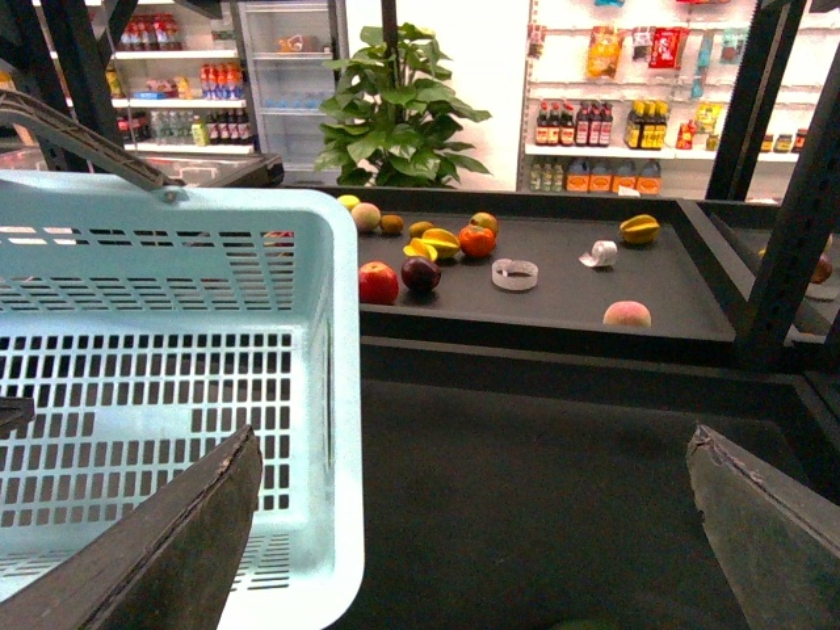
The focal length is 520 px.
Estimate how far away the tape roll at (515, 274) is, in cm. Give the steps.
Physical span ≈ 10.4 cm
Edges: (491, 275), (537, 275)
Apparent span = 537 - 491 = 46 px
Distance from the camera = focal length × physical span / apparent span = 520 × 10.4 / 46 = 117.6 cm
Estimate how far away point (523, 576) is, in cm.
56.4
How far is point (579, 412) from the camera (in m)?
0.79
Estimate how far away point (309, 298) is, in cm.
45.9
